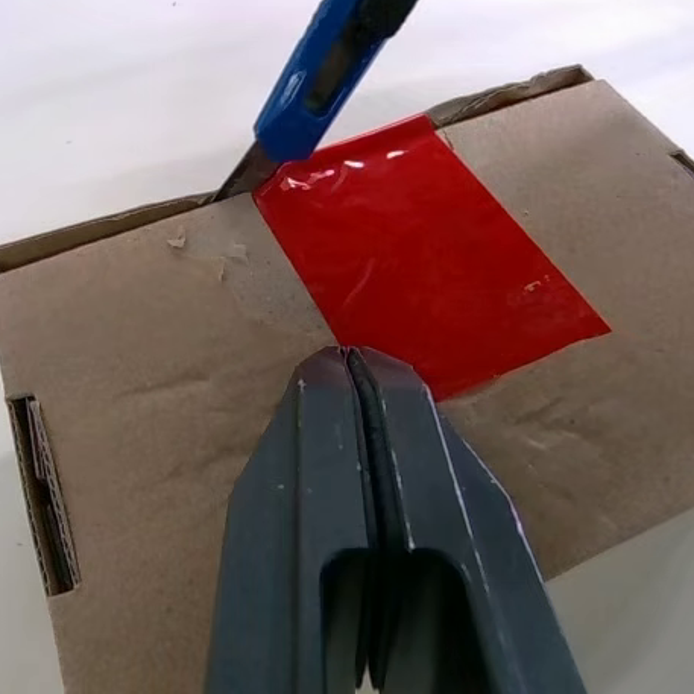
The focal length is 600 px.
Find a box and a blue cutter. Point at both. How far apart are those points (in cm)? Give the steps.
Box: at (157, 325), depth ≈ 11.1 cm
Blue cutter: at (369, 2), depth ≈ 10.0 cm
Difference in the image plane ≈ 6.6 cm
Depth difference = 11.1 - 10.0 = 1.1 cm
Distance = √(difference in the image plane² + depth difference²) = √(6.6² + 1.1²) = 6.7 cm
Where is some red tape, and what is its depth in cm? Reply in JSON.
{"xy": [416, 268], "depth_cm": 12.0}
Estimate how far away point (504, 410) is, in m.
0.106
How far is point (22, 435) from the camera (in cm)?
10.0
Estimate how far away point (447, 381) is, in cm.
10.6
